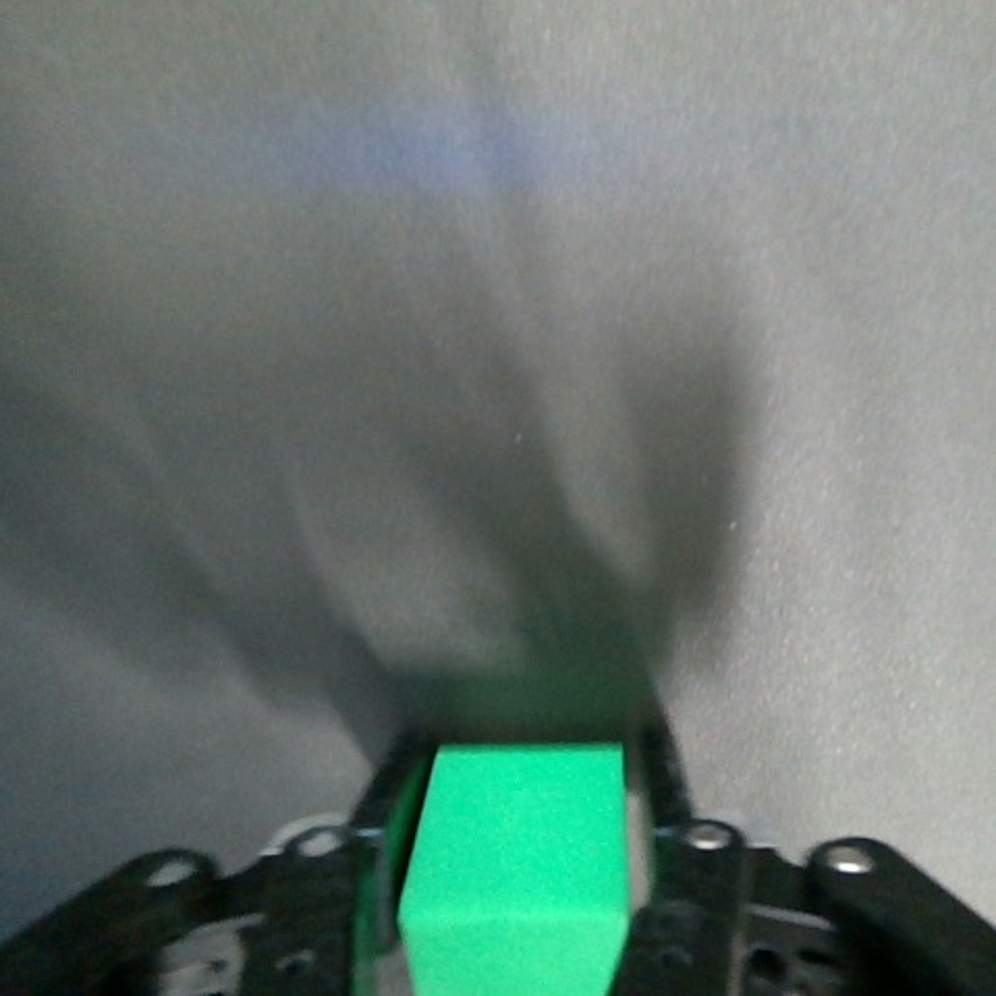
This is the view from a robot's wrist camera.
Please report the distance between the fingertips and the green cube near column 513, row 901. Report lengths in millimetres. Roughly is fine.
49

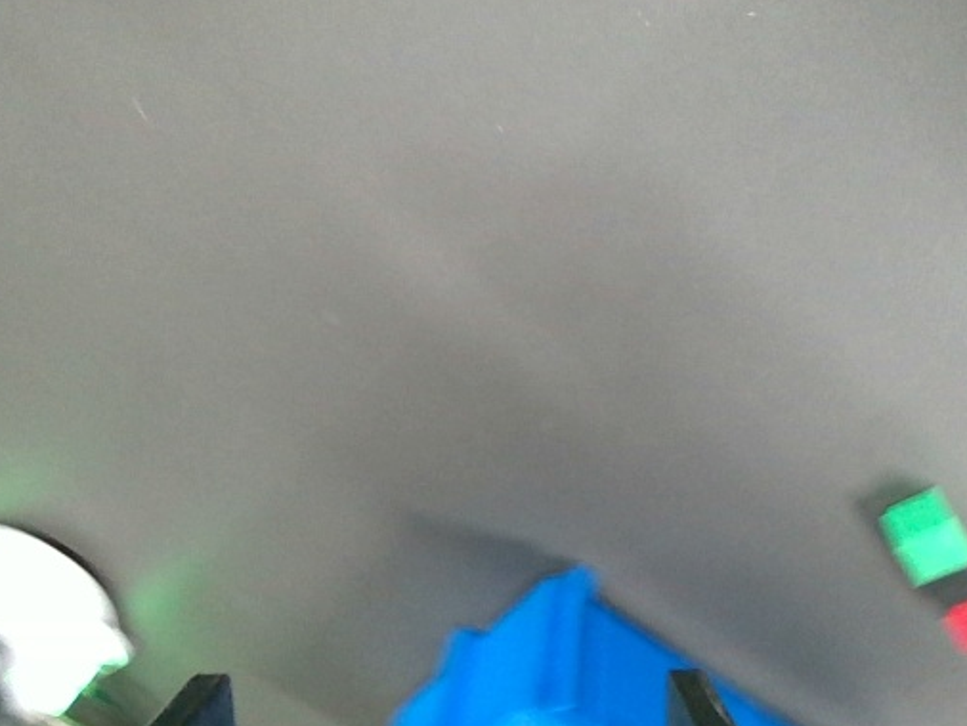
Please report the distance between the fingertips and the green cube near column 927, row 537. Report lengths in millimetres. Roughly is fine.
397

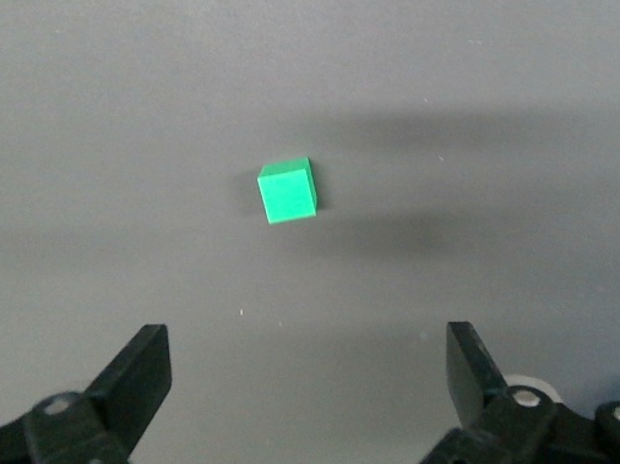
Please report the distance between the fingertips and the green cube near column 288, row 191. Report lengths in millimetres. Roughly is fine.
188

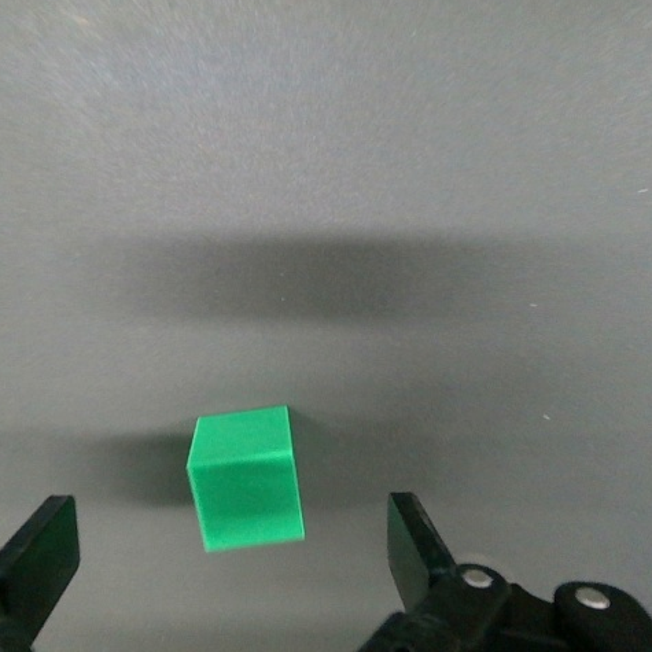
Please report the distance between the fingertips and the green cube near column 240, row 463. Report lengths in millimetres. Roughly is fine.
20

